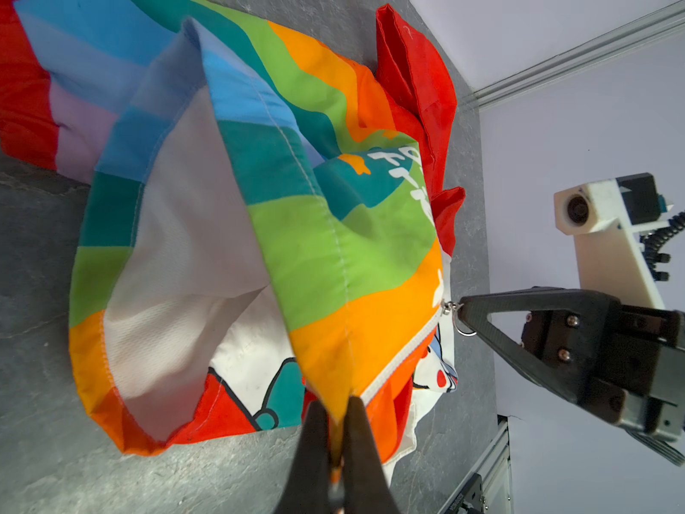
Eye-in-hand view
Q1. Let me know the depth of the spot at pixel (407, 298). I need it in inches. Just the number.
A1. 4.7

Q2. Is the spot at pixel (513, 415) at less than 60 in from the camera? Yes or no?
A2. Yes

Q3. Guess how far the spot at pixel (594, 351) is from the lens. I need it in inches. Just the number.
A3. 6.6

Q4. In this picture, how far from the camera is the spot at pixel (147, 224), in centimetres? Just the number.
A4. 15.2

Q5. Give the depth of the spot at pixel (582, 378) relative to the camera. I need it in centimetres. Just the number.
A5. 16.9

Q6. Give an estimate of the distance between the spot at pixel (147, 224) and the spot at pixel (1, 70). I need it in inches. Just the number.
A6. 3.1

